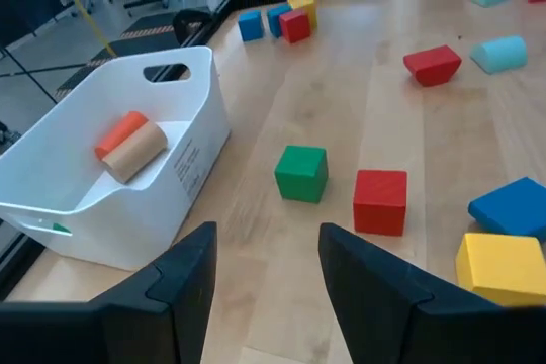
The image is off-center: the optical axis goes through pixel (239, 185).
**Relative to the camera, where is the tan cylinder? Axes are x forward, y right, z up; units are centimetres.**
[31.5, -9.4, 3.7]

